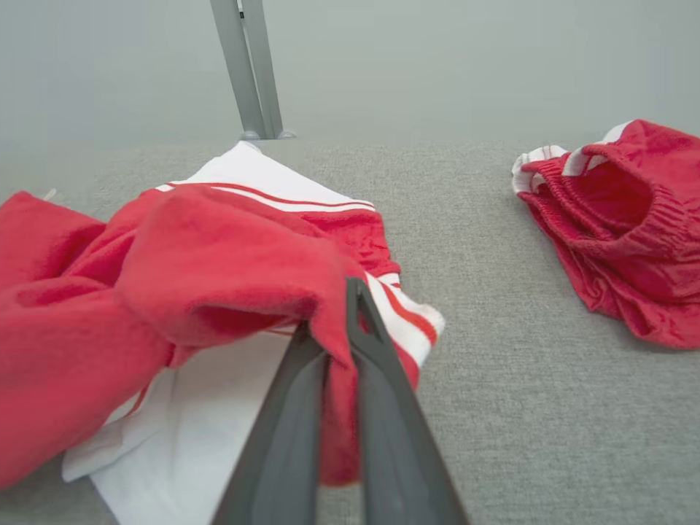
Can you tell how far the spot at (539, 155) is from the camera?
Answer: It's roughly 10.5 inches from the lens.
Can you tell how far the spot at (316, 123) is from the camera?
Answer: It's roughly 24.9 inches from the lens.
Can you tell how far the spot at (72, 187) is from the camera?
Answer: It's roughly 11.7 inches from the lens.
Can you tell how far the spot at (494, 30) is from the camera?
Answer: It's roughly 20.4 inches from the lens.
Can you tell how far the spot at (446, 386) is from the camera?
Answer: It's roughly 6.5 inches from the lens.
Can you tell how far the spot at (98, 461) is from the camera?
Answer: It's roughly 5.4 inches from the lens.
